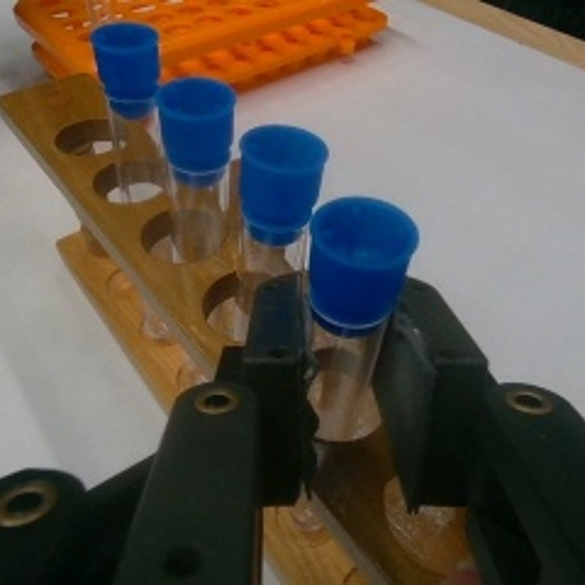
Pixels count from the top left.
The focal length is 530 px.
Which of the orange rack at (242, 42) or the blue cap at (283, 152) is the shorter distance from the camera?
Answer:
I'd say the blue cap.
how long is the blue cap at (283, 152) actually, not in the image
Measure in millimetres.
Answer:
I make the blue cap at (283, 152) about 20 millimetres.
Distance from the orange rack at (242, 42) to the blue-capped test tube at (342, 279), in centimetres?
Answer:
roughly 30.8 centimetres
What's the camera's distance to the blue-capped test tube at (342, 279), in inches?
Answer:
About 2.9 inches.
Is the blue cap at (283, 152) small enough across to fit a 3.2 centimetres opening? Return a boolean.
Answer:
true
